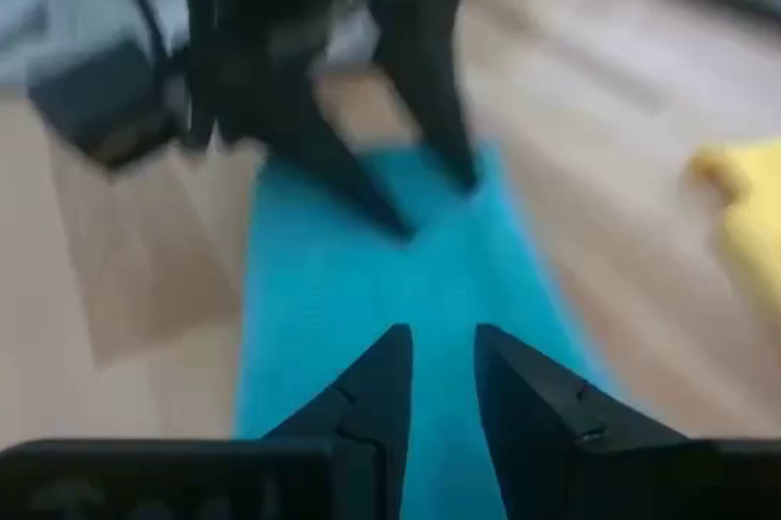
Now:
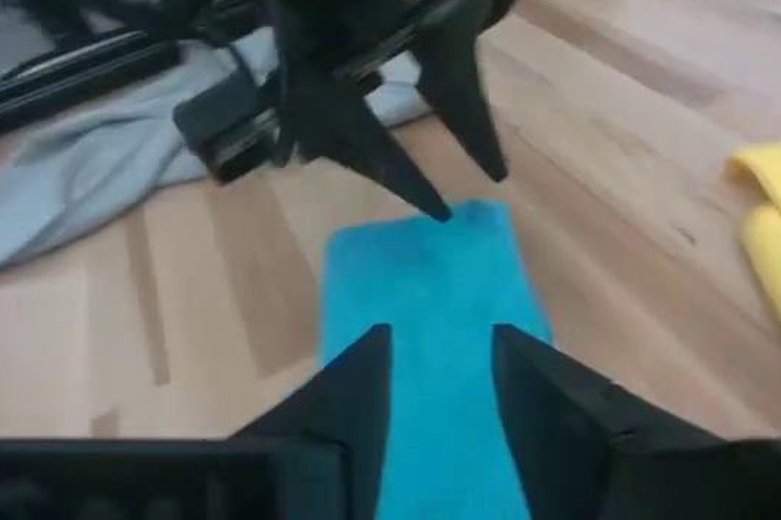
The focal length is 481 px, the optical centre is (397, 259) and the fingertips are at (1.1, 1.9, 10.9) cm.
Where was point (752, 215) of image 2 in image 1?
[731, 211]
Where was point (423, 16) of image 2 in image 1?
out of view
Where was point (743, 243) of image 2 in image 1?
[725, 237]
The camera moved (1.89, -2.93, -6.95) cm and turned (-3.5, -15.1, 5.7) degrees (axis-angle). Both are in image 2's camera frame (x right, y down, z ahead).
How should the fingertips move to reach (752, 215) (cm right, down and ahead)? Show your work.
Match in image 1: (731, 211)
Lens distortion: small
Without the rotation = (731, 211) rotated by (3.5, 15.1, -5.7) degrees = (963, 113)
Disparity in x = 963 - 752 = 211 px
Pixels from centre = 963 - 397 = 566 px
Depth = (focal length · move right - pixels from centre · move ahead) / disparity = (481 · 1.89 - 566 · (-6.95)) / 211 = (909.09 - (-3933.7)) / 211 = 4842.79 / 211 = 23.0 cm
Right of the camera ≈ 17.2 cm
Down from the camera ≈ -2.1 cm
From the fingertips = (right, down, depth) - fingertips = (17.2, -2.1, 23.0) - (1.1, 1.9, 10.9) = (16.1, -4.0, 12.1) cm
Would closing now pinch that exact spot? no
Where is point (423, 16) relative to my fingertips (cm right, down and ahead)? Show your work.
Match in image 1: out of view, so can't triangulate
Depth ≈ 21.5 cm
Right of the camera = (x - centre x) · depth / focal length = (423 - 397) · 21.5 / 481 = 1.2 cm
Down from the camera = (y - centre y) · depth / focal length = (16 - 259) · 21.5 / 481 = -10.9 cm
From the fingertips = (right, down, depth) - fingertips = (1.2, -10.9, 21.5) - (1.1, 1.9, 10.9) = (0.1, -12.8, 10.6) cm
Would closing now pinch that exact spot? no
